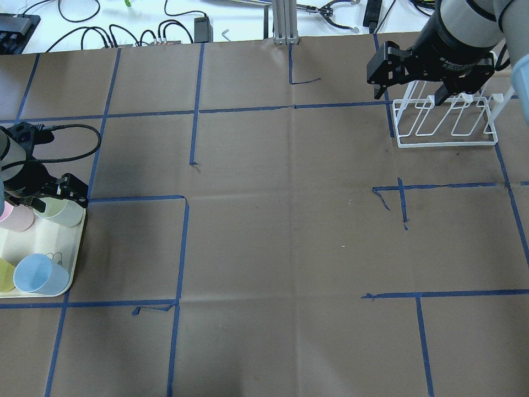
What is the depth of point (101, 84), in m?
1.048
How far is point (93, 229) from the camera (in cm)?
87.2
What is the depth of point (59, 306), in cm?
80.4
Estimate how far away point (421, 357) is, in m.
0.731
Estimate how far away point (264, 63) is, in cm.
104.6
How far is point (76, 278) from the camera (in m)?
0.827
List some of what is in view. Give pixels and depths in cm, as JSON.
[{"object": "black power adapter", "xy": [204, 31], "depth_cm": 119.4}, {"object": "aluminium frame post", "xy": [285, 17], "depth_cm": 99.1}]
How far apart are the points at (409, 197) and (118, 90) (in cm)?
80.4
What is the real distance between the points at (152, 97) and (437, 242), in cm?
79.5
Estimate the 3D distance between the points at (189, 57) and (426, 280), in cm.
84.2
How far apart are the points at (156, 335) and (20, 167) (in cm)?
39.6
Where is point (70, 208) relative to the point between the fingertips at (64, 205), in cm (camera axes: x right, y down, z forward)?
-0.3, 0.6, 2.5
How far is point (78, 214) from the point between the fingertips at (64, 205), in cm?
5.8
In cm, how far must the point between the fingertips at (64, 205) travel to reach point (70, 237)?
9.9
